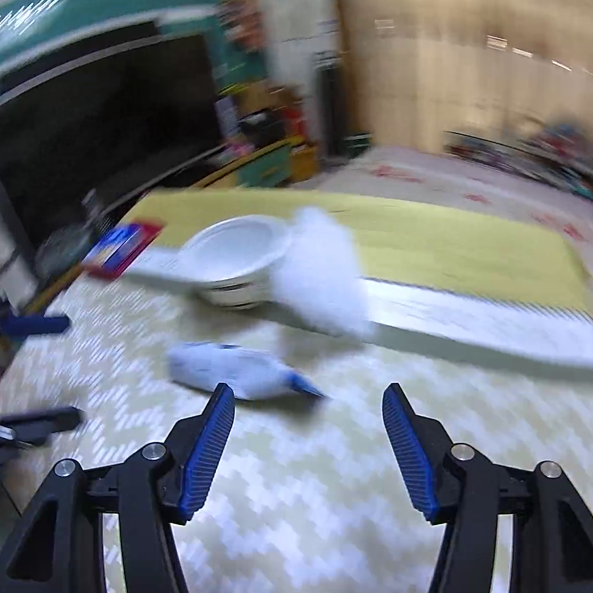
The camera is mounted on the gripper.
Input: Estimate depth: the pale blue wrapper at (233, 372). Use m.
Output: 0.206 meters.
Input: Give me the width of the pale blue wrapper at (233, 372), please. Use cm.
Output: 3.6 centimeters.
